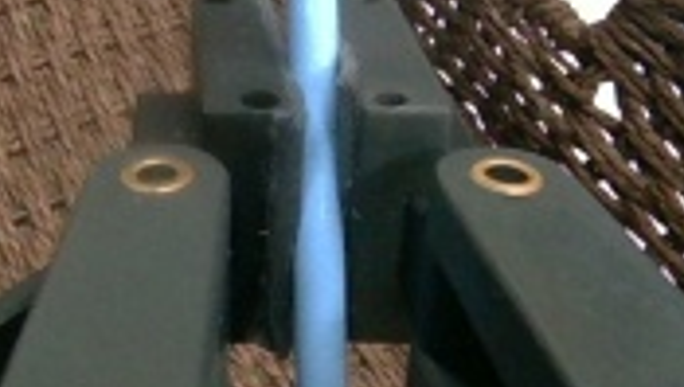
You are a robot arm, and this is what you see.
distance from the surface at 87,232 to the surface at 107,326 is roughly 0.013 m
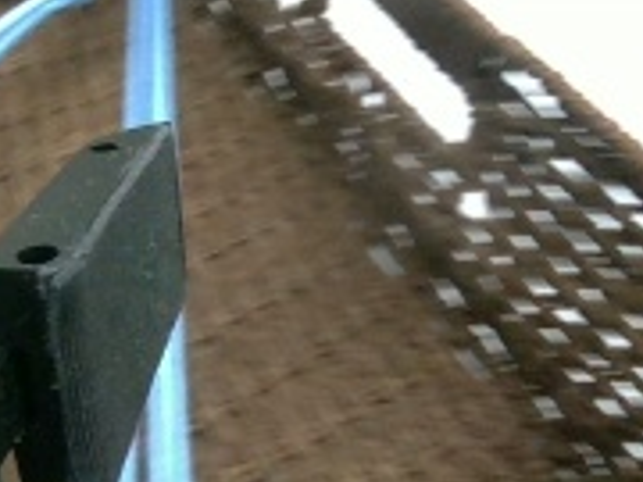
distance from the basket floor at 305,387 to the surface at 523,469 is roughly 0.078 m
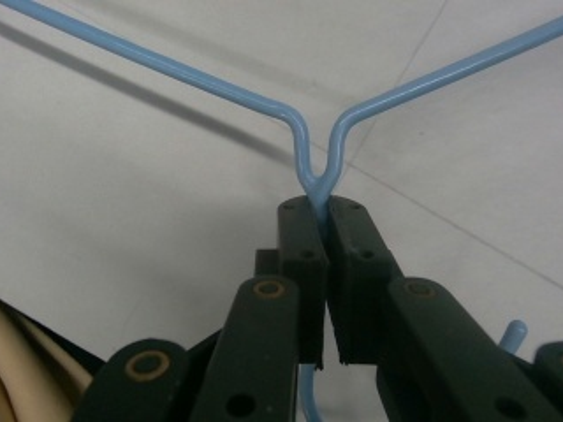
distance from the surface at 95,257 to the surface at 449,88 is roughly 0.137 m
